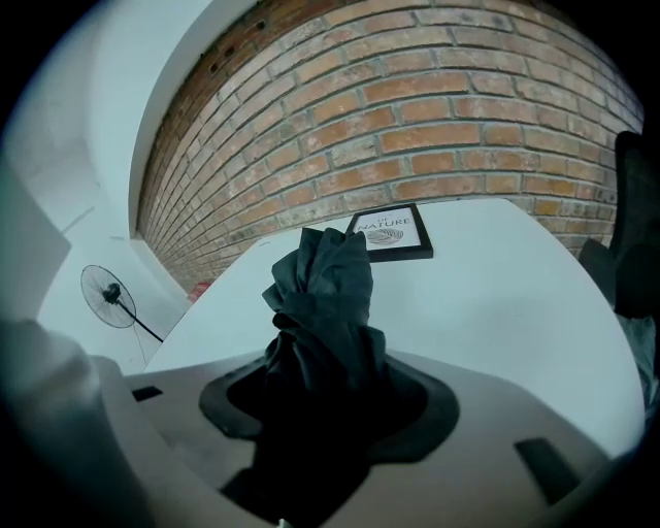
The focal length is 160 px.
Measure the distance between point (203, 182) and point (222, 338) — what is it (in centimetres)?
63.2

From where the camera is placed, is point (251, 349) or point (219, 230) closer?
point (251, 349)

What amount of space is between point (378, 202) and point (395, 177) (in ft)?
0.237

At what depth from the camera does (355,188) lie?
1.186 ft

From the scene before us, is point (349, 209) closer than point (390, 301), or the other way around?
point (390, 301)

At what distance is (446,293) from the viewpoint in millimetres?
145

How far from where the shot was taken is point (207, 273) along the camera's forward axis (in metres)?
1.001

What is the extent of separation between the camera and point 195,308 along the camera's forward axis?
12.95 inches

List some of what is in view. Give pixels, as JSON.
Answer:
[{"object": "dark folded umbrella", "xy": [324, 289]}]

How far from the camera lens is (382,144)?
0.279m

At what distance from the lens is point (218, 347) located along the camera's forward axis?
0.202m

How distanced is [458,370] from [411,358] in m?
0.051

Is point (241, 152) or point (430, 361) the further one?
point (241, 152)

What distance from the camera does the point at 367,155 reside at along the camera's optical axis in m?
0.302

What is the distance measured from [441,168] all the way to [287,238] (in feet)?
1.435

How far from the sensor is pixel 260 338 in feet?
0.624

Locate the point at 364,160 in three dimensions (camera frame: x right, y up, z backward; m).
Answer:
(0.081, 0.247, -0.312)

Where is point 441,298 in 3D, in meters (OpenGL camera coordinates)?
(0.119, -0.032, -0.142)
